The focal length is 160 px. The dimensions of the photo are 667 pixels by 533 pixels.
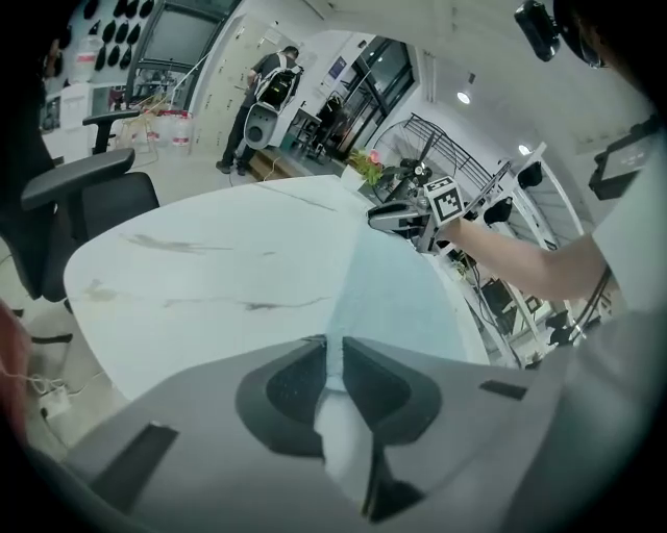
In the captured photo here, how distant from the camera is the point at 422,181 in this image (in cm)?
117.1

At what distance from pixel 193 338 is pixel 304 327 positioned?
3.11 inches

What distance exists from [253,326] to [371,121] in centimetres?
671.2

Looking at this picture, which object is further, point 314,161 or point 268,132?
point 314,161

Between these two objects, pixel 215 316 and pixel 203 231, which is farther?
pixel 203 231

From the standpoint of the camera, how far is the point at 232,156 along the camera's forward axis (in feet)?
4.693

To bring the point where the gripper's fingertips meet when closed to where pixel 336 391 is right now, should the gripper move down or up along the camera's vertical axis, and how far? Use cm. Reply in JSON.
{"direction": "down", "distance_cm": 5.5}

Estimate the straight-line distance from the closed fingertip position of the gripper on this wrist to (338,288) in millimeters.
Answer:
65

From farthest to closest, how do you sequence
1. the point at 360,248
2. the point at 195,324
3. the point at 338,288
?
the point at 360,248 → the point at 338,288 → the point at 195,324

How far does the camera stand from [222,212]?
0.476 ft

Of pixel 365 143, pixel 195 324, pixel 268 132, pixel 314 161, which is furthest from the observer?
pixel 365 143

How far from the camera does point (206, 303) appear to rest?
89 mm

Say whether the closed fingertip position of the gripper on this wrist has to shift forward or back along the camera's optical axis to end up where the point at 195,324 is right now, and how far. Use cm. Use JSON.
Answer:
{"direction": "back", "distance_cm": 3.4}

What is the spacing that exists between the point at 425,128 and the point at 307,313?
779.0 centimetres

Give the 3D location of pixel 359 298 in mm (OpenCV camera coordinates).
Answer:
(29, 41, 173)

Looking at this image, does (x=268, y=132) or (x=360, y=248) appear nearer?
(x=360, y=248)

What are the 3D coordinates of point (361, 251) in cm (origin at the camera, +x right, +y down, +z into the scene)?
(4.6, -1.8, 25.8)

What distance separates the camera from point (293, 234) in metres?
0.190

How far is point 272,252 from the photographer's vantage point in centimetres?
15.3

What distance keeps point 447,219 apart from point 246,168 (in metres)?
2.258

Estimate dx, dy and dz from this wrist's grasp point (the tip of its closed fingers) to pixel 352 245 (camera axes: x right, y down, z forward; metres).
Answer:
(0.025, -0.082, 0.147)

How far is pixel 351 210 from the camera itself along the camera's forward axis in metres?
0.378

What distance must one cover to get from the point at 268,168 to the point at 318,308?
93.09 inches

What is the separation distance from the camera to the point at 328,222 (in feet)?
0.873

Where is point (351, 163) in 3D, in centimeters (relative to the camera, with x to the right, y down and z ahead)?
(6.4, -33.7, 48.6)

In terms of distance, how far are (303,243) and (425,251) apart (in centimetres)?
29.1

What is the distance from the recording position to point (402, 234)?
373 mm
